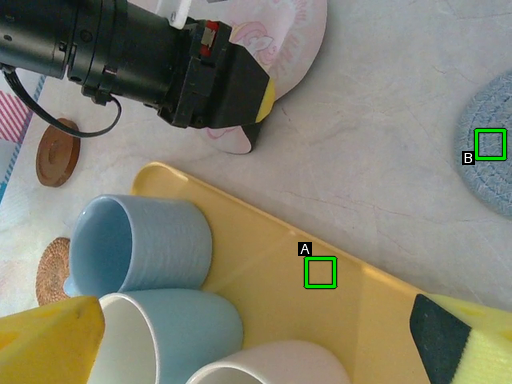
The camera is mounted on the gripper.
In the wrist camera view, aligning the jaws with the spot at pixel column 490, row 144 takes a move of 14.6 cm right and 1.4 cm up.
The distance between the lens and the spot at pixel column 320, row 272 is 23.9 cm.
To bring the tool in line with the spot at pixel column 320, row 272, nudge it right.
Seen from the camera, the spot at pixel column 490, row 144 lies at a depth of 19.4 cm.
